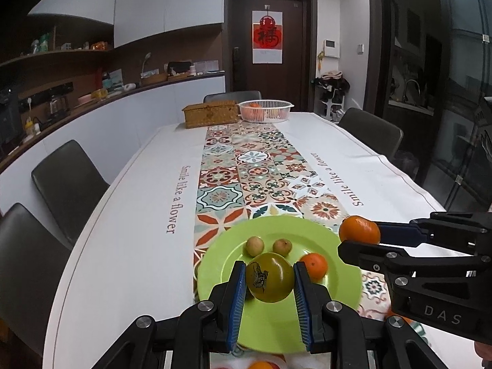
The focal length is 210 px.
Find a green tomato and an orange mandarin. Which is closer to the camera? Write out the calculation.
Green tomato: at (270, 281), depth ~ 10.6 cm
Orange mandarin: at (315, 264), depth ~ 25.2 cm
Comparison: 10.6 < 25.2
Closer to the camera: green tomato
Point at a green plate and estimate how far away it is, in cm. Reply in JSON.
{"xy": [272, 327], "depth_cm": 21.4}
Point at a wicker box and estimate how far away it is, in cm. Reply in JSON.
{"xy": [211, 113], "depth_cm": 84.6}
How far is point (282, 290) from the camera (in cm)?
10.8
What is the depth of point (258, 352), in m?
0.198
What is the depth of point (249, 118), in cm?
88.3
